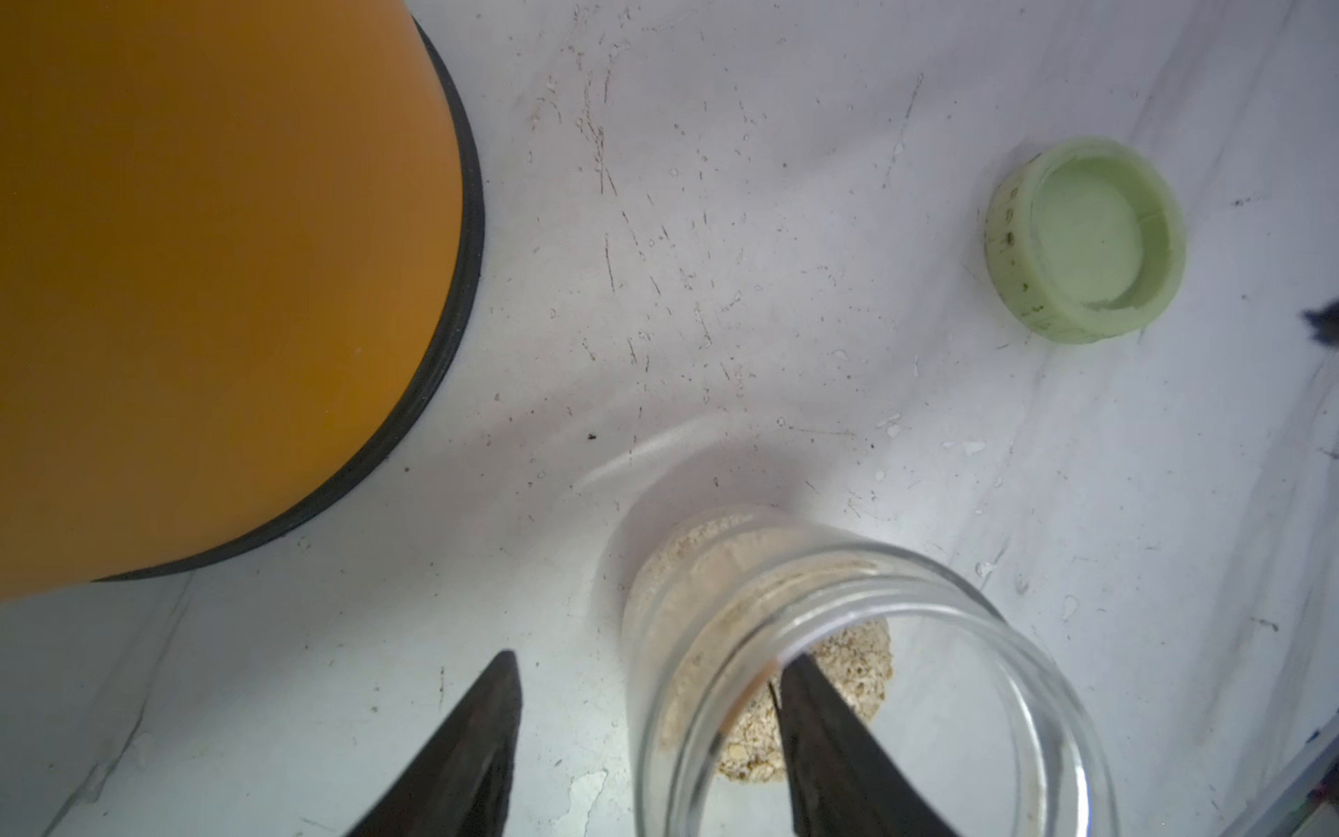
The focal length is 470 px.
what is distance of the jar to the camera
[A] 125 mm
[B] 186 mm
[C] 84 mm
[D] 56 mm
[B] 186 mm

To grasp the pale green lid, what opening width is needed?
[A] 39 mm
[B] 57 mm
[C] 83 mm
[C] 83 mm

